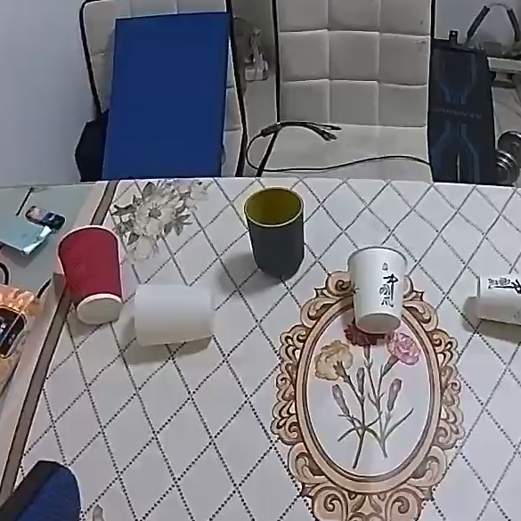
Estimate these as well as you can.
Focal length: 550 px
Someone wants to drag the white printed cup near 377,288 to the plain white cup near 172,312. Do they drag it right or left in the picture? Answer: left
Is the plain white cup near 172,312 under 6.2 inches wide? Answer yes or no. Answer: yes
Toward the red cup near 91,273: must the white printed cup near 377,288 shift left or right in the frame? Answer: left
